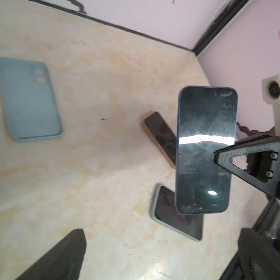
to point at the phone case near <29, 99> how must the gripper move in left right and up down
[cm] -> left 22.7, then up 2.0
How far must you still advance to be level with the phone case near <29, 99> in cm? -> 23.7
